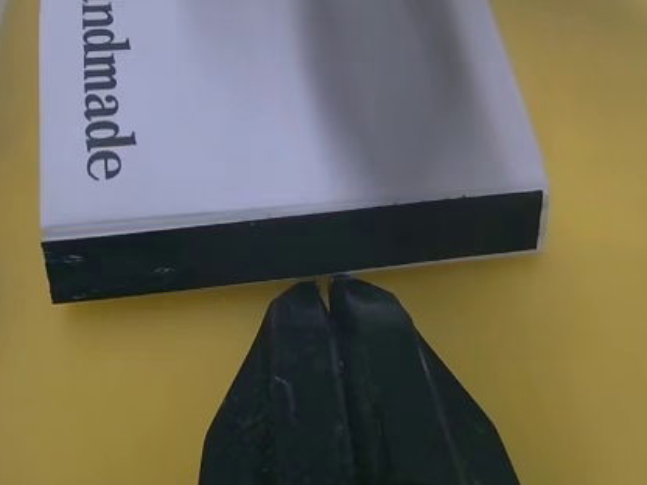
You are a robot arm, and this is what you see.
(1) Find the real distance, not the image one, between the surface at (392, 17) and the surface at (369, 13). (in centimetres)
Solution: 0.5 centimetres.
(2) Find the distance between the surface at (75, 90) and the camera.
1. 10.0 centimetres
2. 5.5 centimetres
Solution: 1.
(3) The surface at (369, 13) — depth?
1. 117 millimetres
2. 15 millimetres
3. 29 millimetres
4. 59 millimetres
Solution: 1.
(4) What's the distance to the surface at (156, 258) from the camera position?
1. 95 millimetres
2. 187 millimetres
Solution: 1.
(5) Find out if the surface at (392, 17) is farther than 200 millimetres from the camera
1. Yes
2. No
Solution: 2.
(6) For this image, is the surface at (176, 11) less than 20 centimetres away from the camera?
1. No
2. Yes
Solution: 2.
